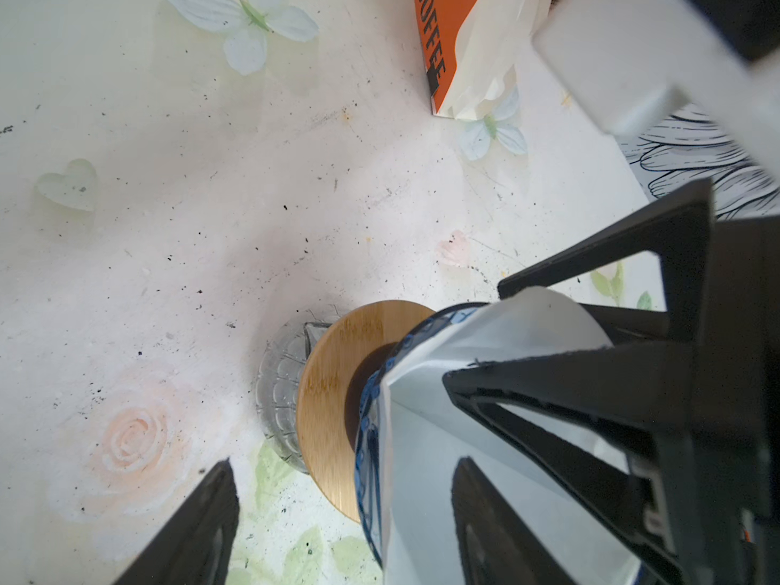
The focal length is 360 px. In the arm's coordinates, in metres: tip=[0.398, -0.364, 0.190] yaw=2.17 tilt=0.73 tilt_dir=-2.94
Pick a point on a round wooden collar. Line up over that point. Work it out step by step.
Round wooden collar: pixel (353, 348)
Going straight down, the gripper lands at: (292, 433)
Offset right in the image ≈ 0.028 m
Offset up in the image ≈ 0.034 m
Image right, in the arm's axes = (cos(yaw), sin(yaw)) = (cos(2.17), sin(2.17)) = (-0.564, 0.826)
Image up, in the arm's axes = (-sin(yaw), cos(yaw)) = (-0.826, -0.564)
Move = offset right * image right + offset up * image up = 0.028 * (-0.564, 0.826) + 0.034 * (-0.826, -0.564) = (-0.044, 0.004) m
New position = tip + move = (0.398, -0.364) + (-0.044, 0.004) = (0.354, -0.360) m
Length of the move = sqrt((-0.044)^2 + 0.004^2) = 0.044 m
Already lined up (within 0.02 m)? 0.044 >= 0.02, so no
